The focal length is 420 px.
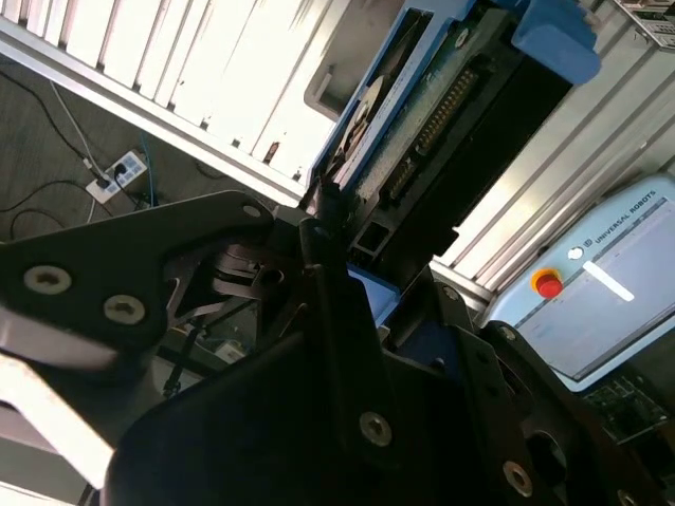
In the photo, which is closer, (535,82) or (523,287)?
(535,82)

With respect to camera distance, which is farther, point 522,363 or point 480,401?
point 522,363

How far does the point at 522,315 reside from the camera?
0.568 m

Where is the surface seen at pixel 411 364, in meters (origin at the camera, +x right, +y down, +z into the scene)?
(0.016, 0.025, 0.092)

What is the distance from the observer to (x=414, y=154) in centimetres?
11.3

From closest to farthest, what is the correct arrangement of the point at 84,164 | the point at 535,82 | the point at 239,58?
the point at 535,82 → the point at 239,58 → the point at 84,164

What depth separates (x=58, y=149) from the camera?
1.353 meters

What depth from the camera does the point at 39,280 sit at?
65 millimetres

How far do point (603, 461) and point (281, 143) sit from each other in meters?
0.451

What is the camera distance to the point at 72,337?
2.40 inches

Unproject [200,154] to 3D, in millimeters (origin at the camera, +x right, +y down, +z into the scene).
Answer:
(-161, -115, 490)

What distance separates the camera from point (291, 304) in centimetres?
9.9

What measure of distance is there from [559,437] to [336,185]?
0.337ft

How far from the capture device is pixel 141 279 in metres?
0.075

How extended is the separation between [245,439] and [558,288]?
0.538 meters

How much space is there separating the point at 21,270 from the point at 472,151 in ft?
0.323

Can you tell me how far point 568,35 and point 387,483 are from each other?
0.097 metres

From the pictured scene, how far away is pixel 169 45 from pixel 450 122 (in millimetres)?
425

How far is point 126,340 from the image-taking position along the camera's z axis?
0.064 meters

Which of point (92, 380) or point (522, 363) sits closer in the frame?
point (92, 380)

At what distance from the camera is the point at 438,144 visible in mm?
110

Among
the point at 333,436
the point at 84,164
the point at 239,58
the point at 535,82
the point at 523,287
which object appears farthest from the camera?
the point at 84,164

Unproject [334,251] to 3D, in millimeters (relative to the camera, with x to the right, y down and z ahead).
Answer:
(-1, 0, 109)
